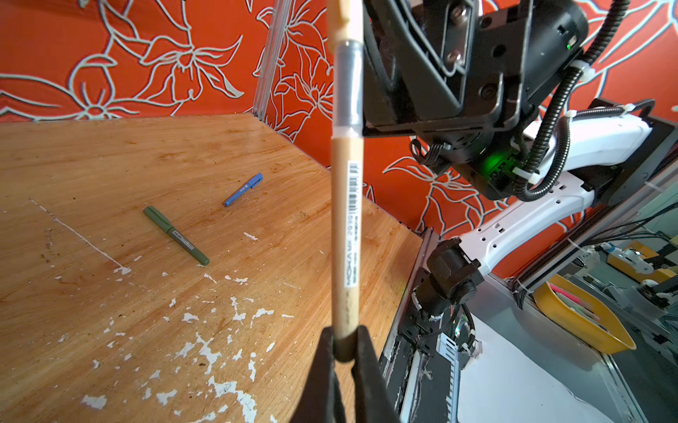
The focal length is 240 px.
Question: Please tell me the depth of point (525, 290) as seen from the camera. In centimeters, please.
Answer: 66.8

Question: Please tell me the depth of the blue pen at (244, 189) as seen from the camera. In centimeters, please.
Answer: 51.6

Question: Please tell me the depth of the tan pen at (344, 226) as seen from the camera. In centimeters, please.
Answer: 8.7

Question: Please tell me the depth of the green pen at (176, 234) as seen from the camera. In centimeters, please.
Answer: 37.1

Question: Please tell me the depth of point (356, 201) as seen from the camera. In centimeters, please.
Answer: 8.6

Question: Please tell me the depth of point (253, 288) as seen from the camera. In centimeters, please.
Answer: 36.9

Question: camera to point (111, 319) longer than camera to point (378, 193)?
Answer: no

